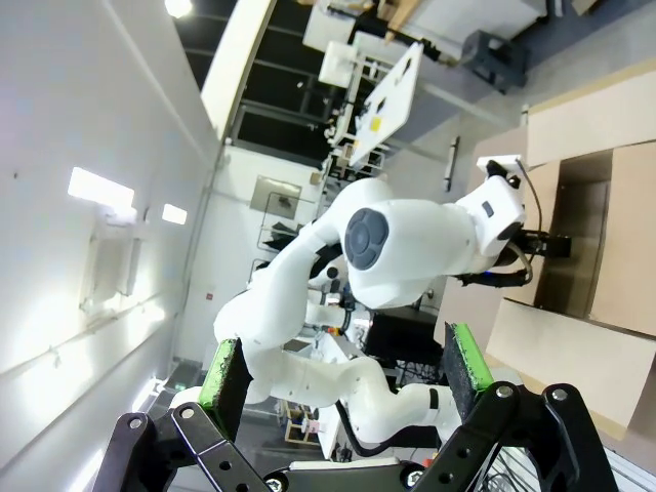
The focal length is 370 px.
From this vantage point, how far off is the box seen at [615, 265]?
37.4 centimeters.
Of the point at [581, 125] and the point at [288, 176], is the latter farther from the camera?
Yes.
How far does the camera sit from the point at [366, 366]?
77.3 centimeters.
What's the camera's distance to the point at [158, 339]?
281.9 centimeters.
i need the depth for the point at [253, 165]
308.5 centimeters.
